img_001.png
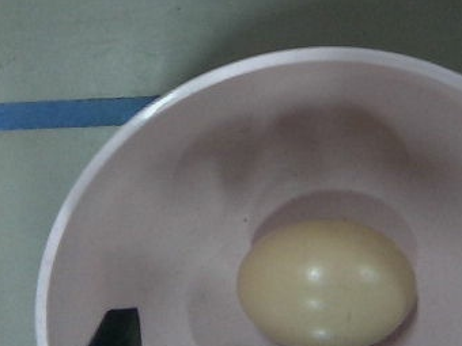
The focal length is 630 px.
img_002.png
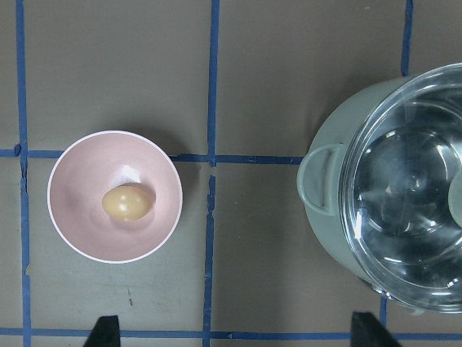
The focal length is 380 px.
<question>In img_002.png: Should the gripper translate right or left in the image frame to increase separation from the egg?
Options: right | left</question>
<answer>right</answer>
